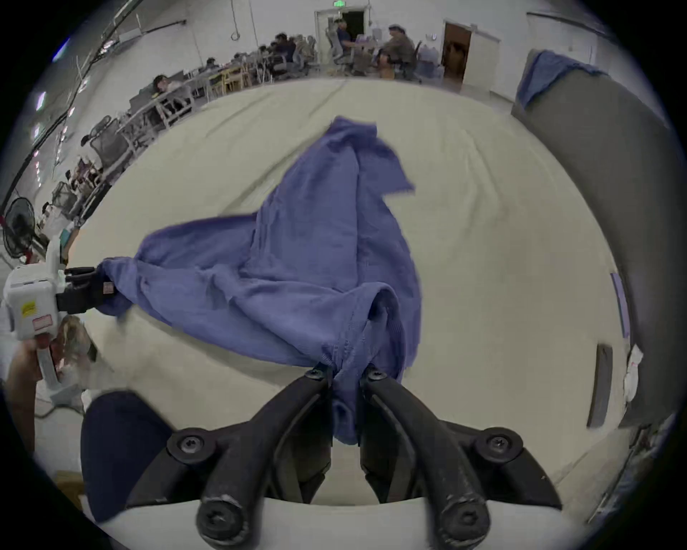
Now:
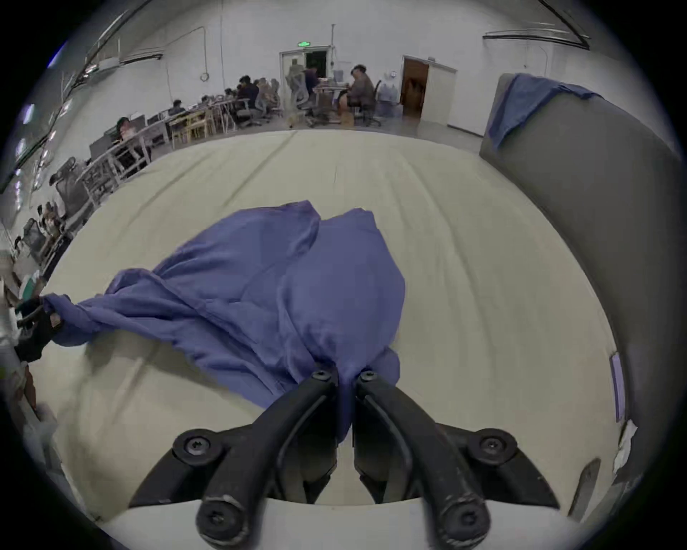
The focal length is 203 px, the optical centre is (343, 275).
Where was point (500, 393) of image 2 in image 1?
[510, 221]
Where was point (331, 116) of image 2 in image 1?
[371, 70]
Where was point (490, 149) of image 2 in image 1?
[519, 109]
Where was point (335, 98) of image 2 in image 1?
[375, 55]
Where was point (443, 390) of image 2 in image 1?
[471, 202]
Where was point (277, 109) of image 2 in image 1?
[315, 63]
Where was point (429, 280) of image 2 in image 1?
[459, 158]
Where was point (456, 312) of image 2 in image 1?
[476, 175]
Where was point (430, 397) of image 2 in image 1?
[464, 203]
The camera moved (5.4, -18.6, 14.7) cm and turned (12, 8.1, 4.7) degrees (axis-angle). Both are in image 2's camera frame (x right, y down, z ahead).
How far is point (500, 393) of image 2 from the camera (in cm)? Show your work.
Match in image 1: (510, 221)
Lens distortion: too large to triangulate
Depth by eye: about 16.0 cm
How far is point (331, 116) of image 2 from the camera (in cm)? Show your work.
Match in image 1: (371, 70)
Lens distortion: too large to triangulate
Depth by eye: about 301.7 cm
